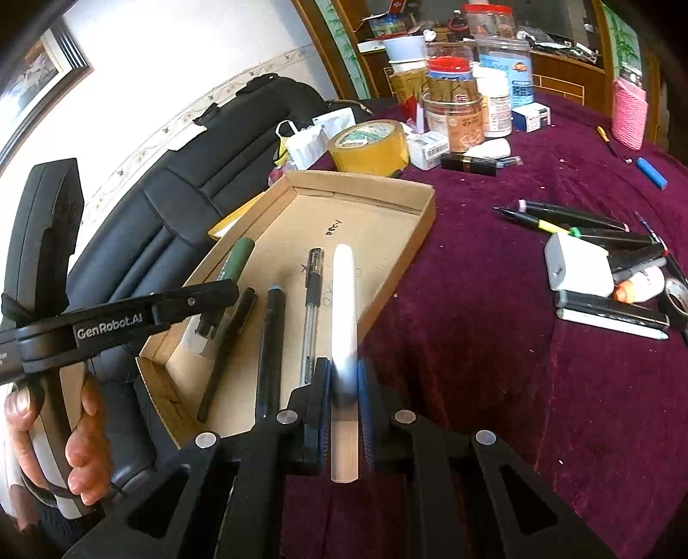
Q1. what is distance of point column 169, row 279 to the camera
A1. Roughly 90.6 cm from the viewpoint.

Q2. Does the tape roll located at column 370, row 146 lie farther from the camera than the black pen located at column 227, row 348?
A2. yes

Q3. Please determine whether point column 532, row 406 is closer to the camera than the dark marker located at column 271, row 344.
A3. yes

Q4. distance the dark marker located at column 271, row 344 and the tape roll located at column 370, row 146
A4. Straight line: 25.6 cm.

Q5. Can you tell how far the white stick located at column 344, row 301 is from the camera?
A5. Close to 13.6 cm.

